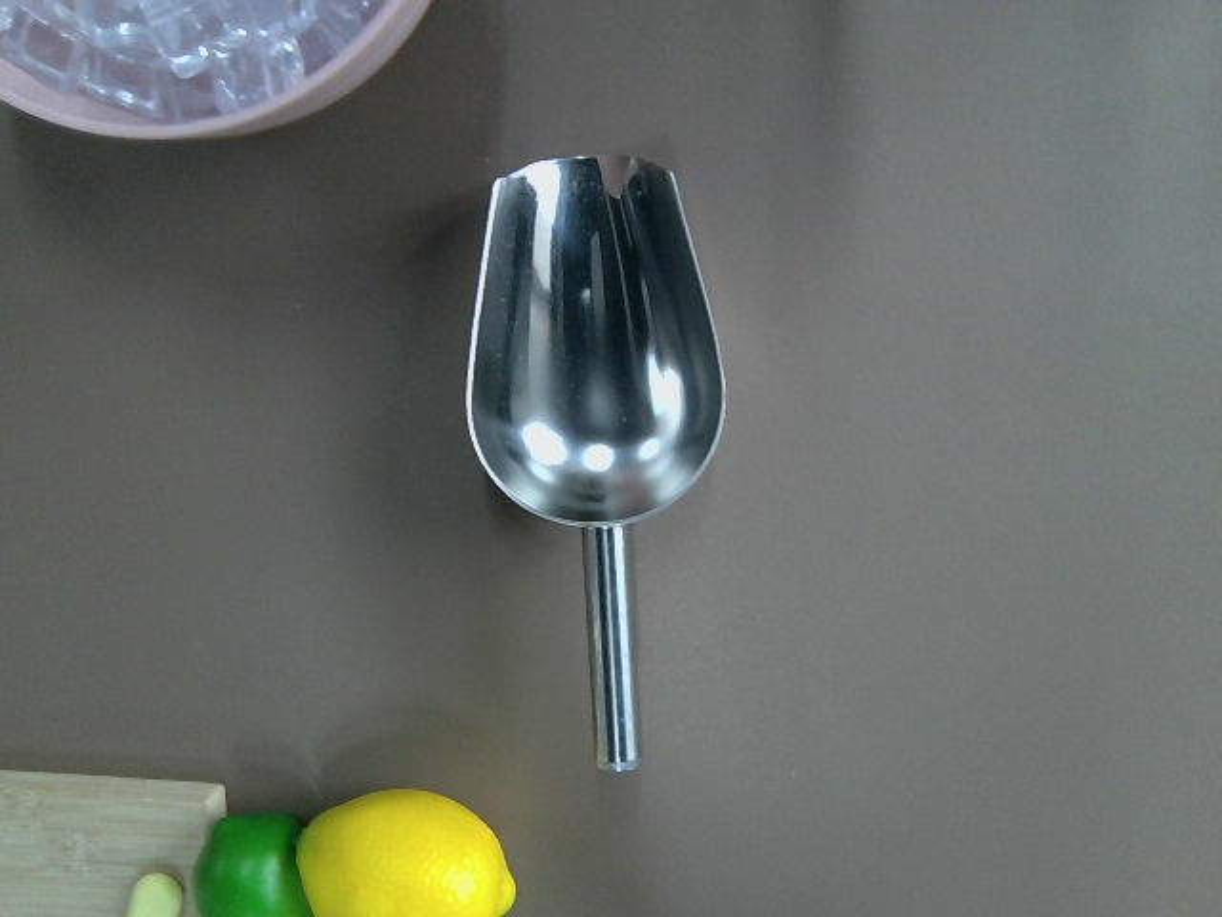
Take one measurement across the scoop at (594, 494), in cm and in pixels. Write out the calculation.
Physical size ≈ 23.3 cm
Edges: (594, 157), (594, 744)
Apparent size = 744 - 157 = 587 px
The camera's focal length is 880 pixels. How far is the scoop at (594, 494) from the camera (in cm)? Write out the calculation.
Depth = focal length * physical size / apparent size = 880 * 23.3 / 587 = 34.9 cm
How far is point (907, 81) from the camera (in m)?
0.35
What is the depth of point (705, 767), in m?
0.40
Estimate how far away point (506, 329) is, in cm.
34.5
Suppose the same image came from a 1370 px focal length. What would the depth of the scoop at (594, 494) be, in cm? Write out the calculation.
Depth = focal length * physical size / apparent size = 1370 * 23.3 / 587 = 54.4 cm
